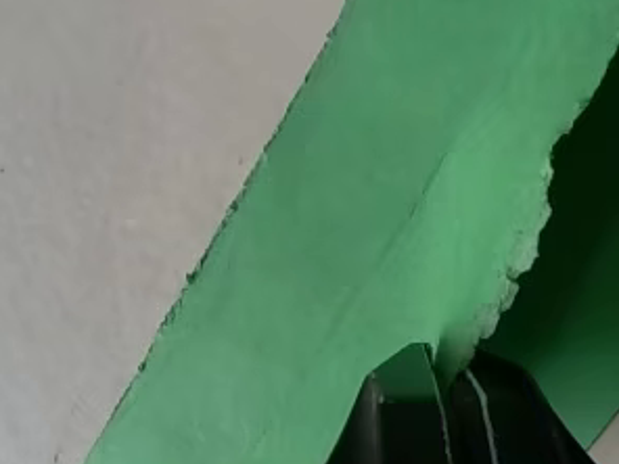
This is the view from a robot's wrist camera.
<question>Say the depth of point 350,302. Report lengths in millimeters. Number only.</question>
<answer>116</answer>
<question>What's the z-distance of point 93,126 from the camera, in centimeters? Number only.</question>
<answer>16.9</answer>
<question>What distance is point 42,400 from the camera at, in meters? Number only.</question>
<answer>0.155</answer>
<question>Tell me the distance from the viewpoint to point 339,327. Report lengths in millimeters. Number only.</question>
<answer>116</answer>
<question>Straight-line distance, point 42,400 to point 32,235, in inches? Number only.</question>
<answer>1.4</answer>
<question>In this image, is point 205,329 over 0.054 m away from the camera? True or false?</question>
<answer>True.</answer>
